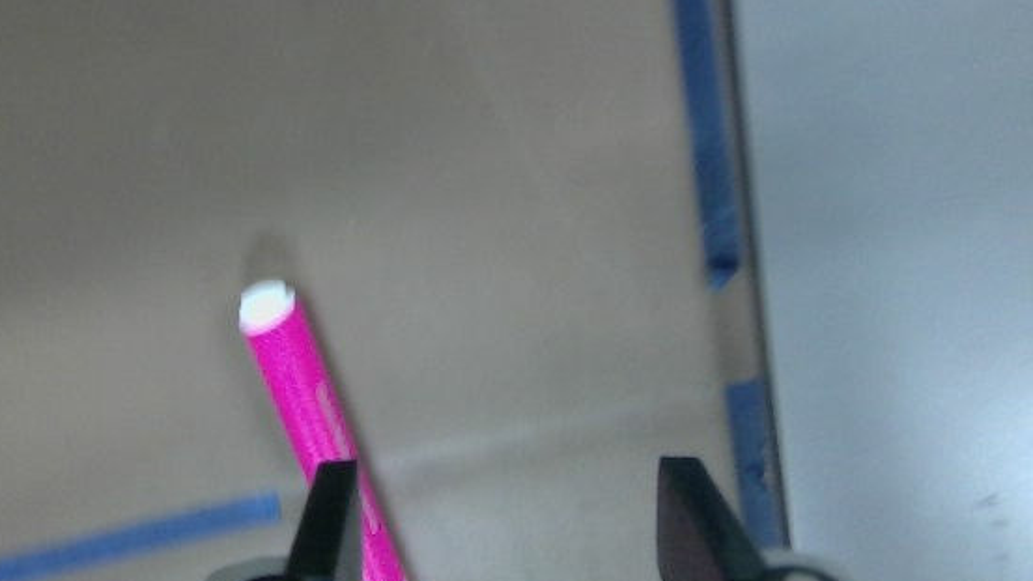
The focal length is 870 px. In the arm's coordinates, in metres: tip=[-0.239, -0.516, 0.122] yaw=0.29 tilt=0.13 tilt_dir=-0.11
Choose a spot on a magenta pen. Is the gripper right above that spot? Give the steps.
Magenta pen: pixel (275, 329)
Where the gripper would land: (438, 318)
Offset right in the image ≈ -0.050 m
Offset up in the image ≈ 0.001 m
Image right, in the arm's axes = (cos(yaw), sin(yaw)) = (cos(0.29), sin(0.29)) = (0.958, 0.286)
Image up, in the arm's axes = (-sin(yaw), cos(yaw)) = (-0.286, 0.958)
Move = offset right × image right + offset up × image up = -0.050 × (0.958, 0.286) + 0.001 × (-0.286, 0.958) = (-0.048, -0.013) m
Target = tip + move = (-0.239, -0.516) + (-0.048, -0.013) = (-0.287, -0.529) m
Distance to move = √((-0.048)² + (-0.013)²) = 0.050 m
Lined up (within 0.02 m)? 0.050 ≥ 0.02, so no
